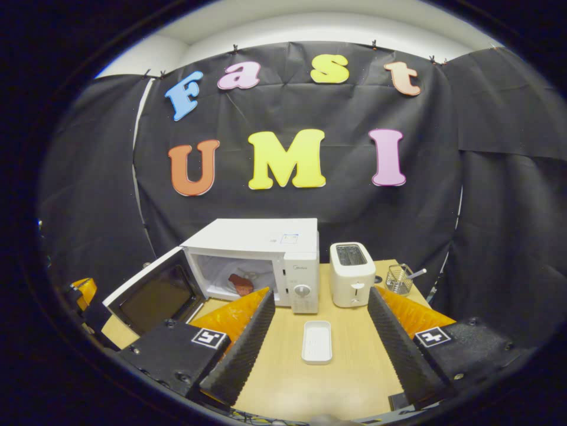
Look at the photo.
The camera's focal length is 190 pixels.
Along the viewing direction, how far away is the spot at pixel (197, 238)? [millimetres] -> 575 mm
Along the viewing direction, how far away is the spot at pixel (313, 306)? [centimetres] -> 47.0 cm
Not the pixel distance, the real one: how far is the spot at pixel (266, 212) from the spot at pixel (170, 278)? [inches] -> 22.4 in
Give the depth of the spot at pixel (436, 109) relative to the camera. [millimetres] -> 584 mm
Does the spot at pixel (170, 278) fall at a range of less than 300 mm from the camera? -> no
